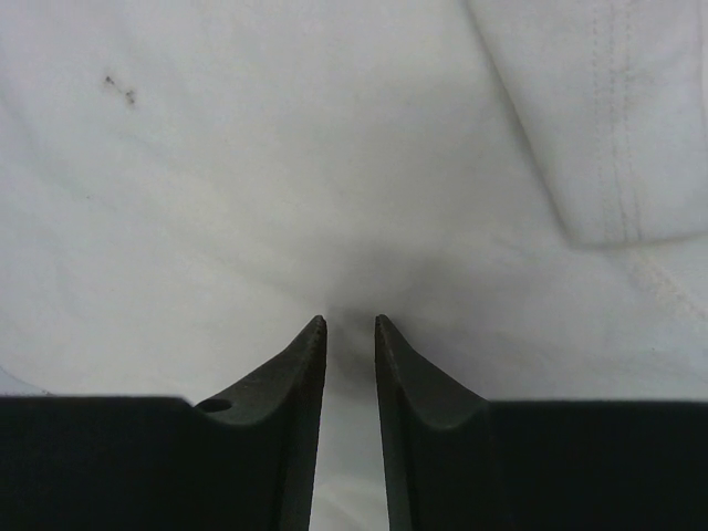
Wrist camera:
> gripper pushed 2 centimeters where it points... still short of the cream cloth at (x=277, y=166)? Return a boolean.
true
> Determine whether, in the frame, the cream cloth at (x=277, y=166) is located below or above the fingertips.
above
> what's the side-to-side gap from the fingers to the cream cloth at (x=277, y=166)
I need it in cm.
2.5 centimeters to the left
